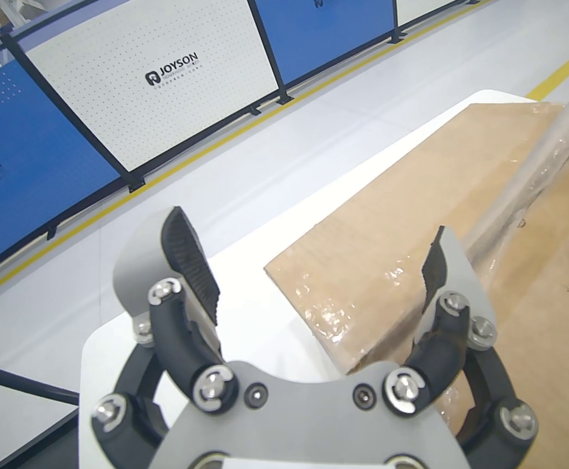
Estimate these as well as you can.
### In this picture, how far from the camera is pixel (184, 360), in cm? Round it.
7

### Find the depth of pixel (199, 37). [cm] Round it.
181

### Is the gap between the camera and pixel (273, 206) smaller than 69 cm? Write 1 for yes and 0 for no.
0

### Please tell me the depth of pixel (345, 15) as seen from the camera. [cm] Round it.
218

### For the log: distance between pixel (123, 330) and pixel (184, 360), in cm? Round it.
48

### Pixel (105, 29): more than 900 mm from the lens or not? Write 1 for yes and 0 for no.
1

